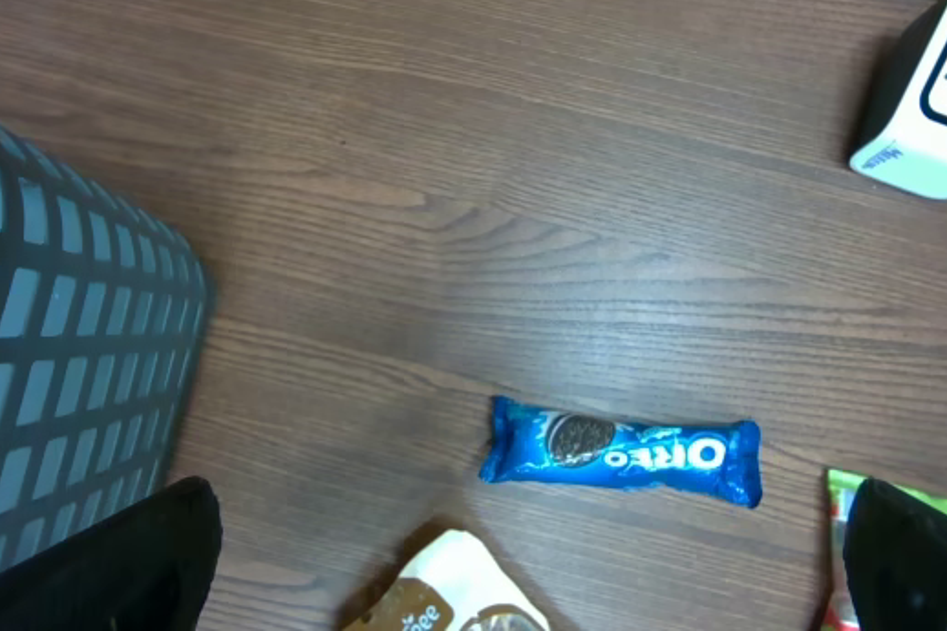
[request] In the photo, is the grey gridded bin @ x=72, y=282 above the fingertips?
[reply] Yes
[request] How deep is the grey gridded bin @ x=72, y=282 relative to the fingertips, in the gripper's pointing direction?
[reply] Roughly 5.8in
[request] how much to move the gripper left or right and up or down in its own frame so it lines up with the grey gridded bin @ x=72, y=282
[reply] 7.2in to the left and 1.0in down
